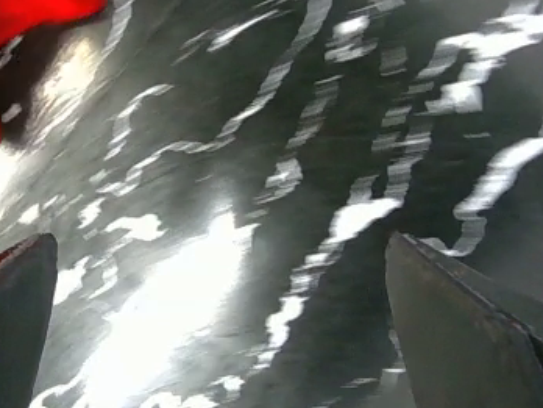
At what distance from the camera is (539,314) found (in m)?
0.099

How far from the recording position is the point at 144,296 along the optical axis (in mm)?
288

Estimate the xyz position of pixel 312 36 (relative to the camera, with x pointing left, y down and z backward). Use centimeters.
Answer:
(-1.8, -7.4, -27.1)

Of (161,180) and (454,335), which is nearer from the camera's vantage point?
(454,335)

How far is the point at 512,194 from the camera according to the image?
278 mm

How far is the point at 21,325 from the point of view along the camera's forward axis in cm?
12.3

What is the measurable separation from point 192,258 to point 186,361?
0.163ft

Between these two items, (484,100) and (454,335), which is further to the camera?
(484,100)

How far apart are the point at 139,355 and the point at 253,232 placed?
0.081 m

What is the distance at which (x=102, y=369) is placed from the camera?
0.962ft

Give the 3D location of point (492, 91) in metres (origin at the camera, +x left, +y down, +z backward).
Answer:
(-0.096, -0.049, -0.272)

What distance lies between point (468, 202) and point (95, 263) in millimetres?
173

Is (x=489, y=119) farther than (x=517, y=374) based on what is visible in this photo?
Yes

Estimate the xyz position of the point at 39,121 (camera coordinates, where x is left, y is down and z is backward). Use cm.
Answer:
(10.9, -3.9, -27.9)

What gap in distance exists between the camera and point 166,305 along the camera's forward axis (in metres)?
0.288

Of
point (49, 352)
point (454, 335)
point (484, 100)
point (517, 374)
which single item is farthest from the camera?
point (49, 352)

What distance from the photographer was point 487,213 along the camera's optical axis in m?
0.279

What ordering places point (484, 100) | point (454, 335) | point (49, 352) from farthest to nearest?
1. point (49, 352)
2. point (484, 100)
3. point (454, 335)

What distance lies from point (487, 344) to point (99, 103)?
0.222m

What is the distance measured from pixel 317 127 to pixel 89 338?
0.147m

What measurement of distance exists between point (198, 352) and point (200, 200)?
72mm

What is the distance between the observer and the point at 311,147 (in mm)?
277

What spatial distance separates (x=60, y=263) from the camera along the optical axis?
0.942 ft
